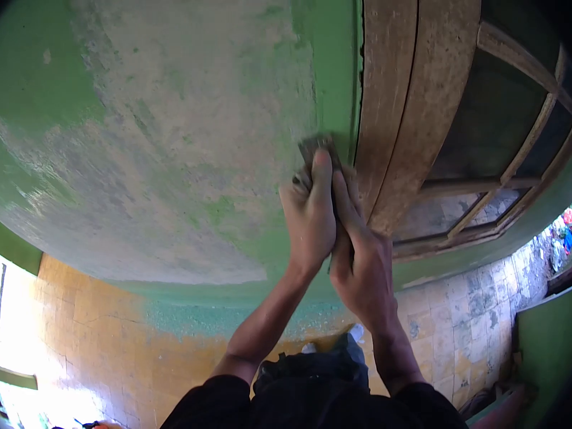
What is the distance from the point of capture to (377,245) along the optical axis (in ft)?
0.672

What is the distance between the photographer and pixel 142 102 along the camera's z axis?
0.509 feet

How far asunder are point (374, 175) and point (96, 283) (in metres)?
2.495

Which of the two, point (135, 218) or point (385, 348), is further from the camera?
point (135, 218)

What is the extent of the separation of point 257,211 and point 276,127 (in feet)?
0.522

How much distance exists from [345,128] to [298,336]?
4.717 feet

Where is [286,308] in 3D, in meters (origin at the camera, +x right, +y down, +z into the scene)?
(0.002, 0.123, 0.272)

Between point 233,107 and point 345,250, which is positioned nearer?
point 233,107

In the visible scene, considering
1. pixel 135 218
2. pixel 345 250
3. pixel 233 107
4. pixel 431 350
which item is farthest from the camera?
pixel 431 350

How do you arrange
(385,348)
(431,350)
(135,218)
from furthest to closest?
1. (431,350)
2. (135,218)
3. (385,348)

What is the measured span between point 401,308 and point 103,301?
2573 mm

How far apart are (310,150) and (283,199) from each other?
0.197 ft

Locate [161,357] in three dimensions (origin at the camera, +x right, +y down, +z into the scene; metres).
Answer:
(-0.918, 1.080, 1.188)

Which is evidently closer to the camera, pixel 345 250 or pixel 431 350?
pixel 345 250

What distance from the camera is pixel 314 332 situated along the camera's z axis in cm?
132.3

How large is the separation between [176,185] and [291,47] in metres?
0.224

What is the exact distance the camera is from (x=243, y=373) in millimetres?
261

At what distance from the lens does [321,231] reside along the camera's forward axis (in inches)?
8.42

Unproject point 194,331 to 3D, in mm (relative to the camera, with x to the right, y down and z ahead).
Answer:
(-656, 855, 1336)

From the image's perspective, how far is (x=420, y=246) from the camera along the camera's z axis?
58.2 centimetres

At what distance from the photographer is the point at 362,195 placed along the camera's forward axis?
318 millimetres

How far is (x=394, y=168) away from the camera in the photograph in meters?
0.268

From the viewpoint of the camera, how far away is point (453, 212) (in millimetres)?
1601
